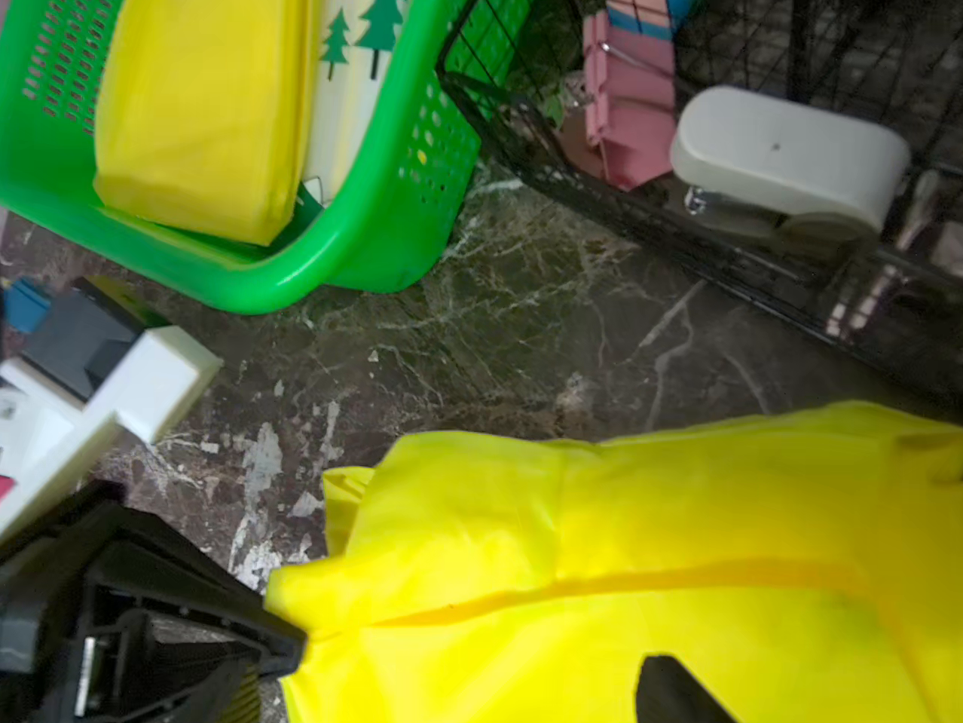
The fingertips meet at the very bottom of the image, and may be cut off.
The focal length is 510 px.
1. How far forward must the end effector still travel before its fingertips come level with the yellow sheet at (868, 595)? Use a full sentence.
The forward offset of the yellow sheet at (868, 595) from the gripper's fingertips along the approach axis is 40 mm.
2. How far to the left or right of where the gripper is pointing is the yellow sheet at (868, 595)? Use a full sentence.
The lateral shift required before the jaws line up with the yellow sheet at (868, 595) is 117 mm right.
